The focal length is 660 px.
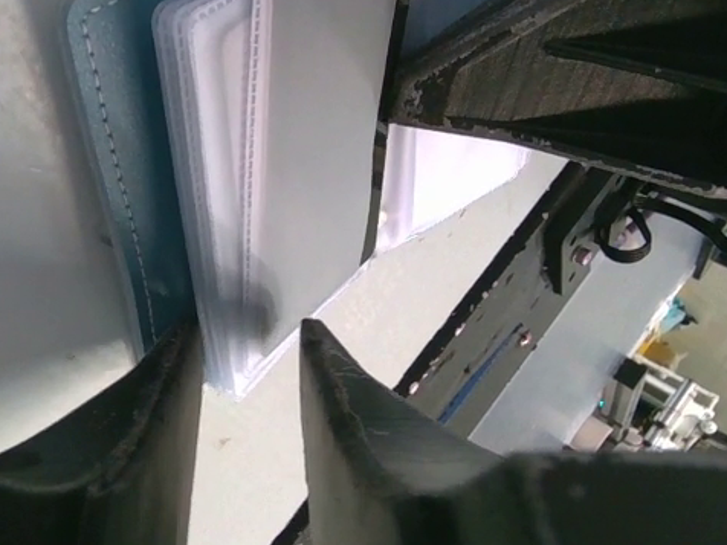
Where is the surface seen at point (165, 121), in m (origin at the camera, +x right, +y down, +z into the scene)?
(-0.036, -0.027, 0.114)

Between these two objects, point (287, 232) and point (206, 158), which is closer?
point (206, 158)

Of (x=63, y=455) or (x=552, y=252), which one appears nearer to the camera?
(x=63, y=455)

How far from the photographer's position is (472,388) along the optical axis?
359mm

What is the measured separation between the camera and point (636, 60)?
0.150 metres

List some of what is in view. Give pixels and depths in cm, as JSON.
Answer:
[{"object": "pale grey credit card", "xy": [315, 112], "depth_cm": 13.5}]

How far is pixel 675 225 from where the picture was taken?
23.97 inches

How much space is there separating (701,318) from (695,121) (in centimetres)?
535.3

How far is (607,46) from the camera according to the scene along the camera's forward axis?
15.1cm

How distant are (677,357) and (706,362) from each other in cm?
17.1

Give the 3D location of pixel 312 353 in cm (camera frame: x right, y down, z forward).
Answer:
(-0.9, 1.4, 11.7)

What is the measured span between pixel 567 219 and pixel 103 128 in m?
0.266

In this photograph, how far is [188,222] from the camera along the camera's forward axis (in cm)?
12.2

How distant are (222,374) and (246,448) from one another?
0.225ft

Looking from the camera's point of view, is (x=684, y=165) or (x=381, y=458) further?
(x=684, y=165)

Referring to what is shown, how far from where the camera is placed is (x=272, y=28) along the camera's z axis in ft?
0.372

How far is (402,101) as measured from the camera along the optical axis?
155 millimetres

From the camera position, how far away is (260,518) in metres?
0.245
